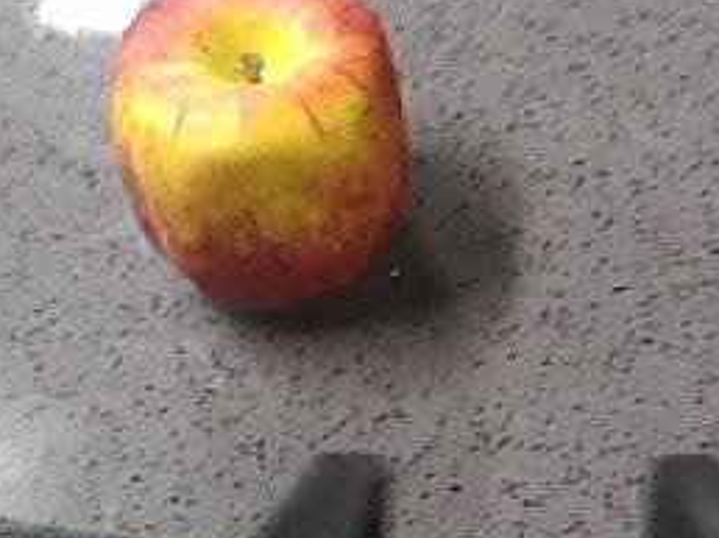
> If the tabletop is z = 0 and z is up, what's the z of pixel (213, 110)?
About 6.6 cm
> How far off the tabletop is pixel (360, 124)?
About 5.8 cm
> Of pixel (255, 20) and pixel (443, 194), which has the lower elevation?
Pixel (443, 194)
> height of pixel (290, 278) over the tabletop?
About 2.7 cm
